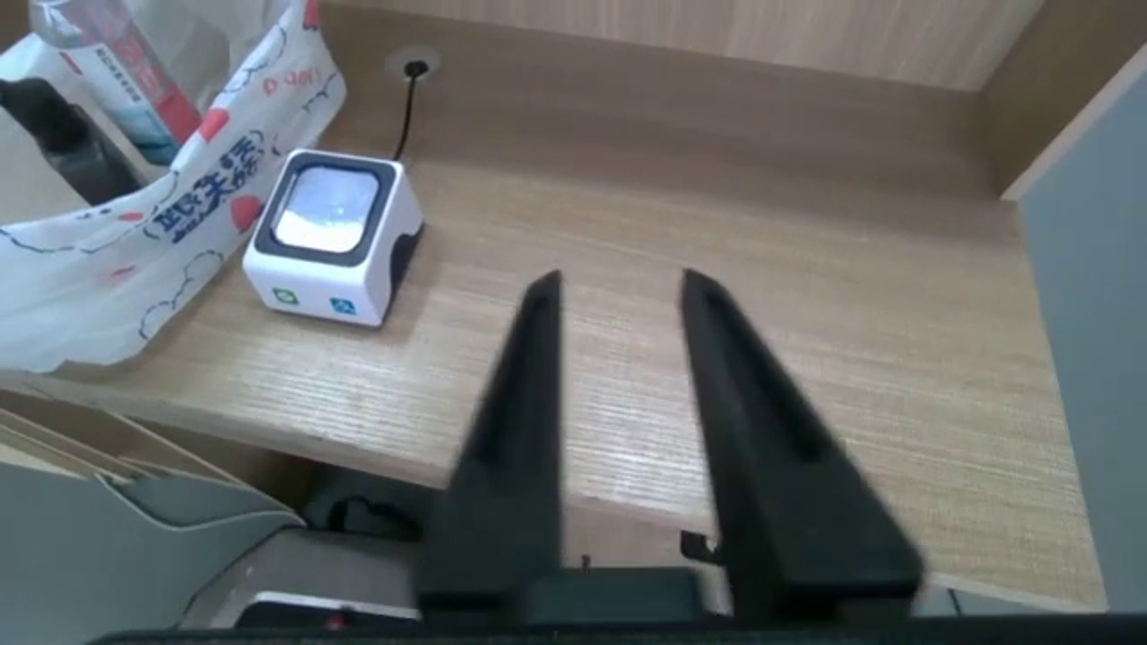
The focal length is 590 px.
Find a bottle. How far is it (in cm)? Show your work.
Pixel: (81, 153)
Edge pixels: (46, 156), (88, 117)
Apparent size = √((88 − 46)² + (156 − 117)²) = 57 px
Real size ≈ 3.9 cm
Depth = focal length × real size / apparent size = 590 × 3.9 / 57 = 40.4 cm
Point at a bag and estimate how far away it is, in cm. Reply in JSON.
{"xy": [97, 303], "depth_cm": 39.0}
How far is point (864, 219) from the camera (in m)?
0.471
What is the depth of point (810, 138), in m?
0.518
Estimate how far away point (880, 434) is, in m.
0.388
